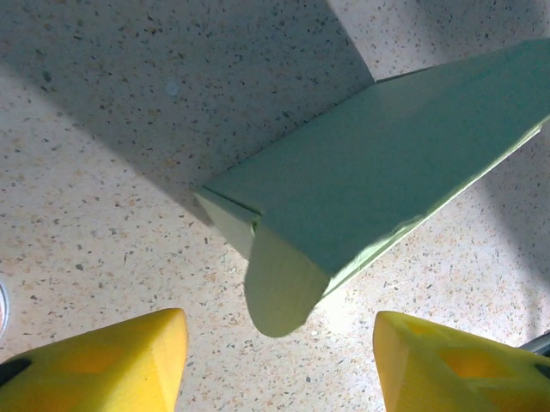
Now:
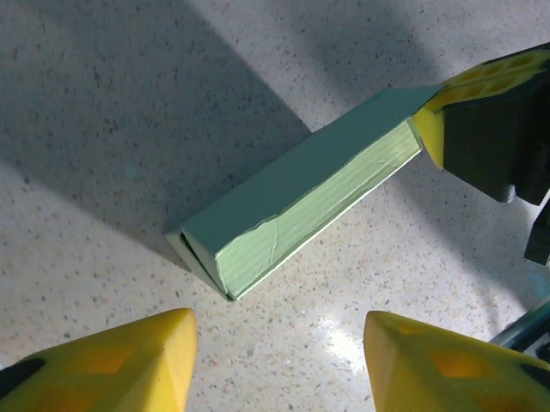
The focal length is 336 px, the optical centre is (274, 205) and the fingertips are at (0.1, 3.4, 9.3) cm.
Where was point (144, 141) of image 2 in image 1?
[192, 52]
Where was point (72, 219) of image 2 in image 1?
[96, 134]
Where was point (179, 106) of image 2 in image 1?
[239, 16]
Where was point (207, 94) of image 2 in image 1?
[274, 7]
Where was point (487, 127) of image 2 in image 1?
out of view
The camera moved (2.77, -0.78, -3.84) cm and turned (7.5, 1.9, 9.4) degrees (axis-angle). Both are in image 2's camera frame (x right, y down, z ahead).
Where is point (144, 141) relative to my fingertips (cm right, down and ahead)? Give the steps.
In image 1: (192, 52)
Lens distortion: small
With the camera's turn undone = (192, 52) rotated by (-7.5, -1.9, -9.4) degrees = (165, 116)
Parallax in y = 116 − 141 = -25 px
Pixels from centre = 116 − 205 = -89 px
Depth = (focal length × move down − pixels from centre × move ahead) / parallax = (336 × (-0.78) − (-89) × (-3.84)) / (-25) = (-262.08 − 341.76) / (-25) = -603.84 / (-25) = 24.2 cm
Right of the camera = (x − centre x) × depth / focal length = (144 − 274) × 24.2 / 336 = -9.4 cm
Down from the camera = (y − centre y) × depth / focal length = (141 − 205) × 24.2 / 336 = -4.6 cm
From the fingertips = (right, down, depth) − fingertips = (-9.4, -4.6, 24.2) − (0.1, 3.4, 9.3) = (-9.5, -8.0, 14.9) cm
Between the fingers? no
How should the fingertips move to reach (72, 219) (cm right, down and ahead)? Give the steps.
In image 1: (96, 134)
Lens distortion: small, but the shift is too small to rely on once the turn is undone
Estimated depth ≈ 22.4 cm
Right of the camera ≈ -13.7 cm
Down from the camera ≈ 0.9 cm
From the fingertips = (right, down, depth) − fingertips = (-13.7, 0.9, 22.4) − (0.1, 3.4, 9.3) = (-13.8, -2.5, 13.1) cm
Between the fingers? no
